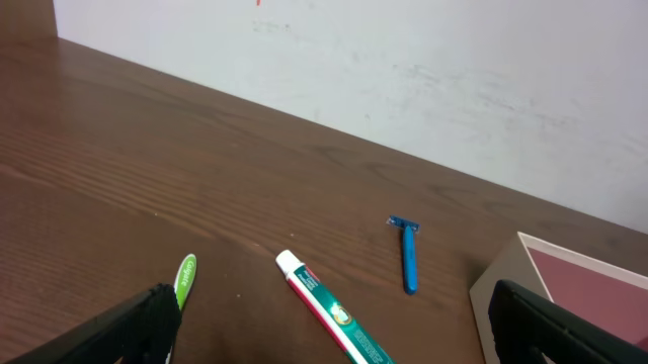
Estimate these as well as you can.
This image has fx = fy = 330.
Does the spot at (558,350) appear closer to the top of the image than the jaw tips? No.
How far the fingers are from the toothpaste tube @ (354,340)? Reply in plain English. From the end effector fingertips to the toothpaste tube it is 0.183 m.
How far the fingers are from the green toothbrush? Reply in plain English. From the end effector fingertips to the green toothbrush it is 0.200 m.
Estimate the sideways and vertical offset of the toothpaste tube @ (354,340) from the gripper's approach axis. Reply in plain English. Aligning the claw with the toothpaste tube @ (354,340) in gripper coordinates takes 0.022 m to the right and 0.149 m down.
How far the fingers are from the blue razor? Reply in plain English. From the end effector fingertips to the blue razor it is 0.327 m.
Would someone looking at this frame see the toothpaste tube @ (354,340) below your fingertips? Yes.
